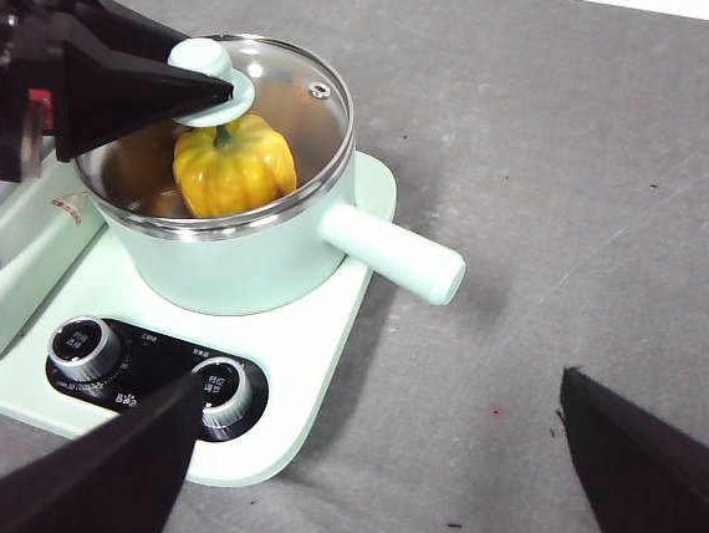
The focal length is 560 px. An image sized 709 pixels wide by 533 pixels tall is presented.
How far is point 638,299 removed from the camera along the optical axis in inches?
16.49

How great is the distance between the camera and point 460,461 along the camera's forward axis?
0.354 m

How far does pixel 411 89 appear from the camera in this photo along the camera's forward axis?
1.881ft

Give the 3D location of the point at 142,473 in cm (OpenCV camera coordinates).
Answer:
(-3.6, 3.6, 9.9)

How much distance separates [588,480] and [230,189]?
11.85 inches

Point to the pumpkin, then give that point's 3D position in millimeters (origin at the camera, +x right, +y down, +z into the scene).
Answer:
[231,165], at (-79, -65, 364)

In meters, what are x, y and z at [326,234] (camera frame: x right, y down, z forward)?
(-0.016, -0.018, 0.324)

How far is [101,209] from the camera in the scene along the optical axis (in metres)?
0.307

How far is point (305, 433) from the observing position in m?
0.322

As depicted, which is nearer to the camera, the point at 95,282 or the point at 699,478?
the point at 699,478

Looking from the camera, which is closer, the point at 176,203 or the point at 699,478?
the point at 699,478

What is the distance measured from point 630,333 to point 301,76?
29.4cm

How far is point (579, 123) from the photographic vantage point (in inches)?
21.04

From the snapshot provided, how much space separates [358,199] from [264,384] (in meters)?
0.153

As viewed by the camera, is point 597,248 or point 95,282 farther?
point 597,248

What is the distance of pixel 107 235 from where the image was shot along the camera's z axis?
0.394 m

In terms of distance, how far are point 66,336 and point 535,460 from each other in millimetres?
289

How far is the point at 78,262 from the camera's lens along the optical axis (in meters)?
0.382
